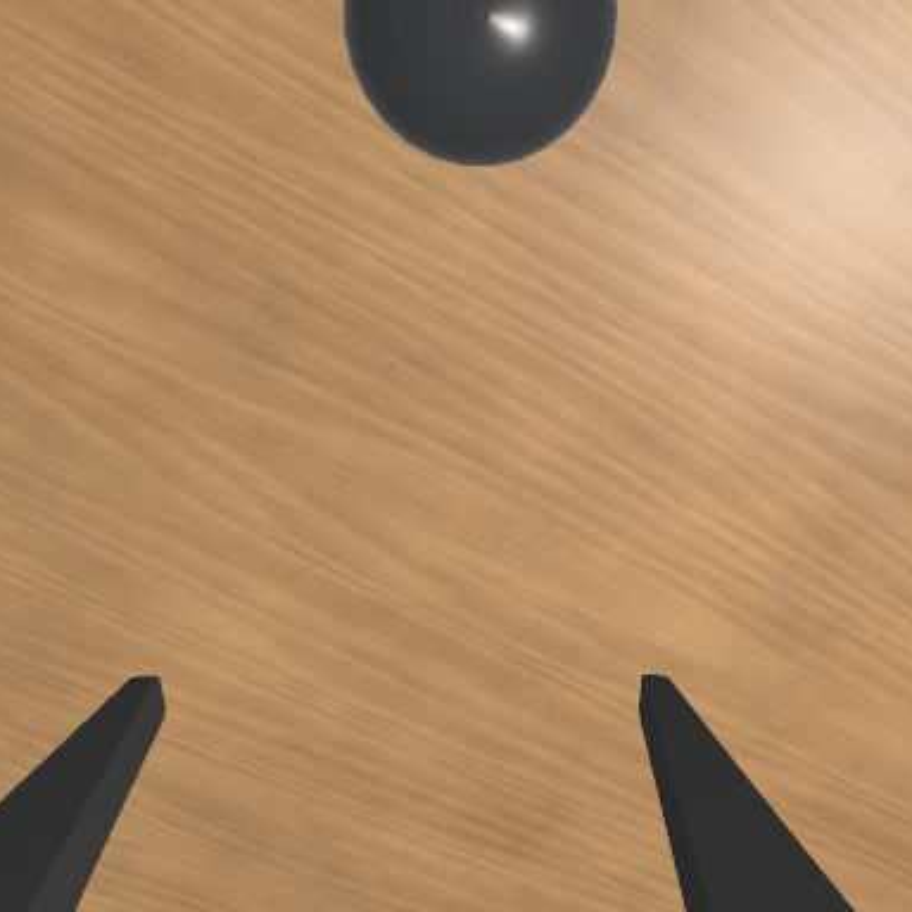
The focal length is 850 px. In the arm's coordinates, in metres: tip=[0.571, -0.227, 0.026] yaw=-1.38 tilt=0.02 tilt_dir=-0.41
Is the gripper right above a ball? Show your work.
Ball: at (480, 70)
Spot straight below the gripper: (430, 422)
Offset right in the image ≈ 0.011 m
Offset up in the image ≈ 0.075 m
Image right, in the arm's axes = (cos(yaw), sin(yaw)) = (cos(-1.38), sin(-1.38)) = (0.190, -0.982)
Image up, in the arm's axes = (-sin(yaw), cos(yaw)) = (0.982, 0.190)
Move = offset right × image right + offset up × image up = 0.011 × (0.190, -0.982) + 0.075 × (0.982, 0.190) = (0.076, 0.003) m
Goal = tip + move = (0.571, -0.227) + (0.076, 0.003) = (0.647, -0.224) m
Distance to move = √(0.076² + 0.003²) = 0.076 m
Lined up (within 0.02 m)? 0.076 ≥ 0.02, so no
